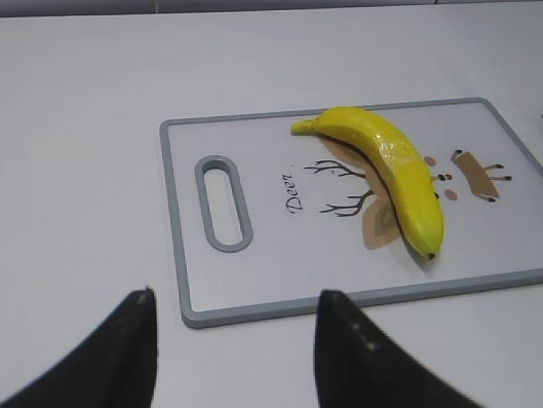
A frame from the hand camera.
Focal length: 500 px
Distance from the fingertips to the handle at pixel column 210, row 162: 36.2 cm.
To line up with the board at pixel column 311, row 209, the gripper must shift right.
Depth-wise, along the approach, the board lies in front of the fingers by 30.9 cm.
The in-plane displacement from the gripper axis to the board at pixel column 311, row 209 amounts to 7.1 cm right and 9.4 cm down.
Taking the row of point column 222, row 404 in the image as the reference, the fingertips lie above it.
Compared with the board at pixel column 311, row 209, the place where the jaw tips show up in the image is lower.
